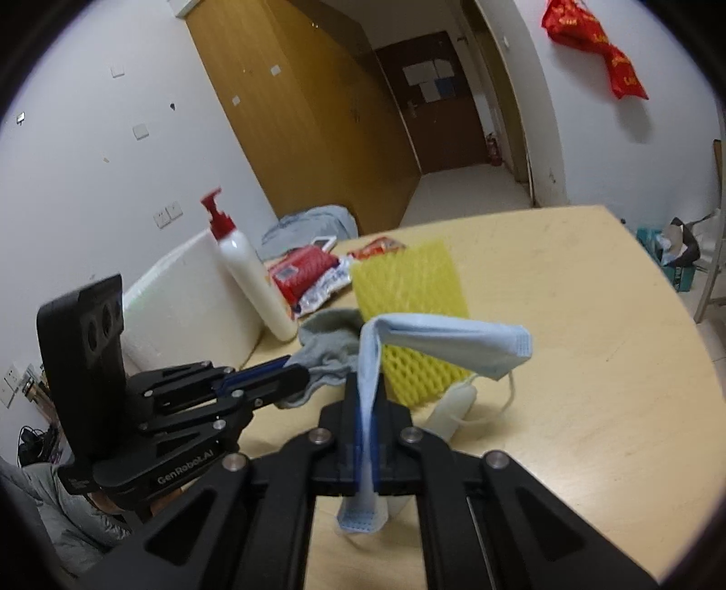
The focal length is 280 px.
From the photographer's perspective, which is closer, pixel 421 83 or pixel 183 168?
pixel 183 168

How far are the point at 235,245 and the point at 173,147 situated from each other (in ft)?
4.860

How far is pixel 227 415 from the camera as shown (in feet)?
0.418

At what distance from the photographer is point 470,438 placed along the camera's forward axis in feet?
0.550

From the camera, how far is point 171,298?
0.244m

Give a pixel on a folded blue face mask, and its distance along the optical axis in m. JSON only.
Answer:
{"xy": [445, 338], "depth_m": 0.105}

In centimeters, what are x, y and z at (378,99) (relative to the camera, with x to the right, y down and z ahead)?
(15.6, -229.3, 240.5)

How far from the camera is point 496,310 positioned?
25.0 cm

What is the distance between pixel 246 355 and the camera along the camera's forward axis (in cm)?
33.7

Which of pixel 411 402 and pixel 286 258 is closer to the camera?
pixel 411 402

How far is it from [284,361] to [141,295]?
0.179m

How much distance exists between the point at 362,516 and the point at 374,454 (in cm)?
4.0

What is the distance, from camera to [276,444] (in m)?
0.221

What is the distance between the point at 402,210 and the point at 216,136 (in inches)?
71.11

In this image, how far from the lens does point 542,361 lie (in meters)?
0.187

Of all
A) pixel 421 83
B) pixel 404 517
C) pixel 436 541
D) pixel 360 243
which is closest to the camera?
pixel 436 541

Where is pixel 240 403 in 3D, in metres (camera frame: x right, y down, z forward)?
(-0.068, 0.052, 0.136)

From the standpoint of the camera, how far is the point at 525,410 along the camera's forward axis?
0.540 feet
